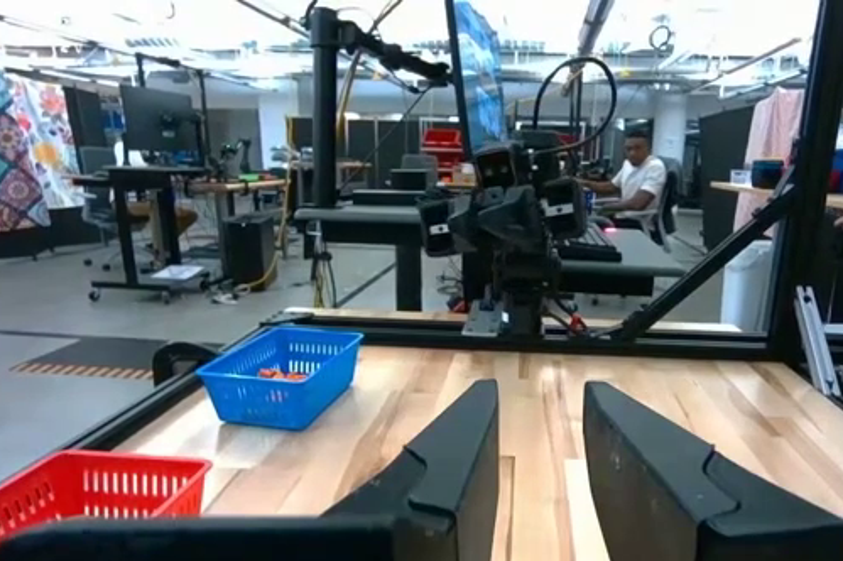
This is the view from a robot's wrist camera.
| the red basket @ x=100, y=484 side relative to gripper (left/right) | left |
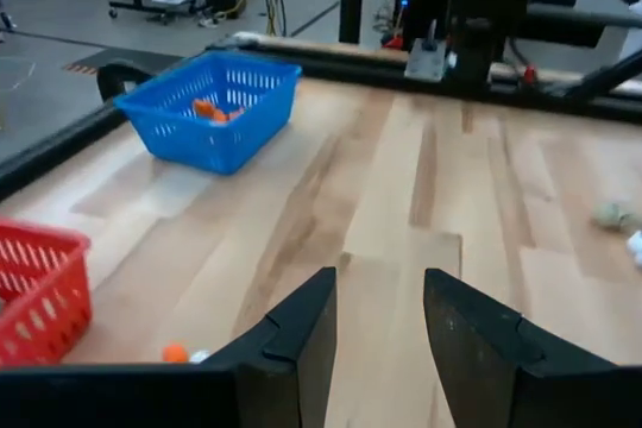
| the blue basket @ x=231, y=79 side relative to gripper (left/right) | left |
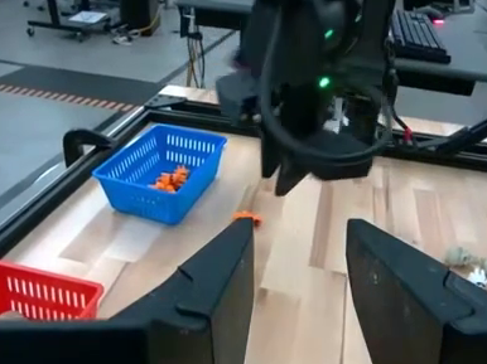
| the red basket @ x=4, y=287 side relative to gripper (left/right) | left |
